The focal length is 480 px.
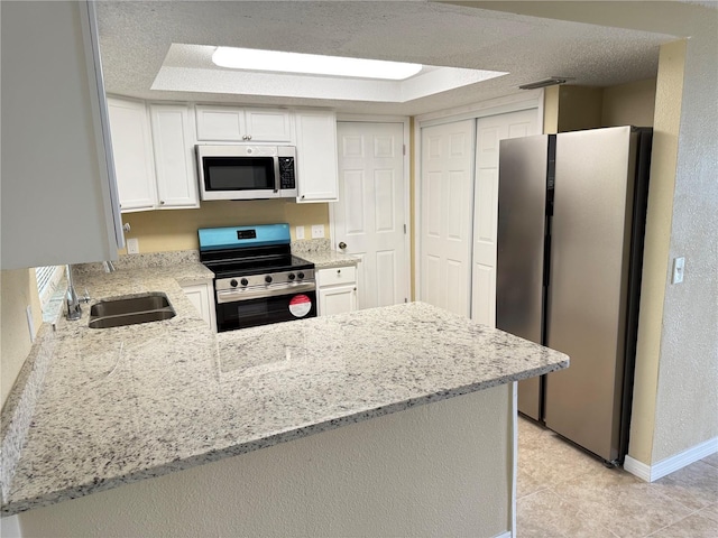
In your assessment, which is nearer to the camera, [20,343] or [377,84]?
[20,343]

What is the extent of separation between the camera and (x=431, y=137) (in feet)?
14.3

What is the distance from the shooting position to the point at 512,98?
339 centimetres

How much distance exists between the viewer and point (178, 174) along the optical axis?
11.1 feet

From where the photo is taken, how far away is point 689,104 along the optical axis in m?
2.12

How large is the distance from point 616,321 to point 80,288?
304 cm

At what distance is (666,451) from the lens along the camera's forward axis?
245 cm

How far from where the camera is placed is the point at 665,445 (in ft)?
7.98

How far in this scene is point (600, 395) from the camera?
2.49 meters

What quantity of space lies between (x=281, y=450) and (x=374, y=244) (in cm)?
328

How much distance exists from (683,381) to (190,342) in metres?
2.37

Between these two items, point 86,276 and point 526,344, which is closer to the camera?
point 526,344

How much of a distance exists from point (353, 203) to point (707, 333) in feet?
9.31

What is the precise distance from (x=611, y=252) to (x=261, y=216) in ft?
8.86

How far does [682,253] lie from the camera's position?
2258mm

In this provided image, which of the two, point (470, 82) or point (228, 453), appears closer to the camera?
point (228, 453)

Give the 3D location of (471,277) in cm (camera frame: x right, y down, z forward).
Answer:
(97, 7, 412)

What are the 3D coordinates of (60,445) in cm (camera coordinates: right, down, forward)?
(-70, 41, 112)

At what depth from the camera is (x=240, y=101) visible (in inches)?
133

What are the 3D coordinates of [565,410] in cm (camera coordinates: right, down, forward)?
(118, 81, 272)

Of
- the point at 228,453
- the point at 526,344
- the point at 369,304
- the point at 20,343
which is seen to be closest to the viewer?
the point at 228,453

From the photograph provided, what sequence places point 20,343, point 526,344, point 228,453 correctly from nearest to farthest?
point 228,453, point 20,343, point 526,344

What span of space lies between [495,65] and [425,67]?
786mm
